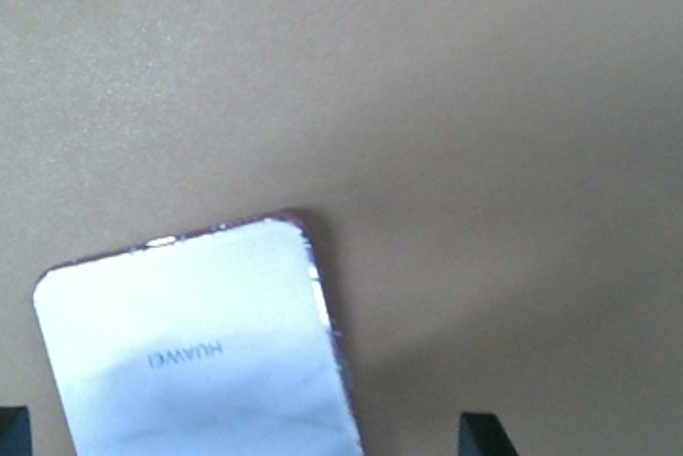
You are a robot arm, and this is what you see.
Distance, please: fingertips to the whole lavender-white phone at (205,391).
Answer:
3.1 cm
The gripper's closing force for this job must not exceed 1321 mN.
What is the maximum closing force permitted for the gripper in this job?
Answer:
The maximum permitted closing force is 1321 mN.
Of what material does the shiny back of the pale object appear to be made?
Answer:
It appears to be made of glossy glass or plastic.
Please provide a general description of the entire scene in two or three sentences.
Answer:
A pale, glossy device with rounded corners, which appears to be a smartphone lying face down, rests on a plain brownish-grey surface and extends beyond the bottom of the frame. The word "HUAWEI" appears upside down on its back. Two dark gripper tips are visible along the lower part of the image, and the rest of the surface is empty apart from soft shadows.
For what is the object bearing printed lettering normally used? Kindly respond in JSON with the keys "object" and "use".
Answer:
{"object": "smartphone", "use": "making calls, sending messages and running applications"}
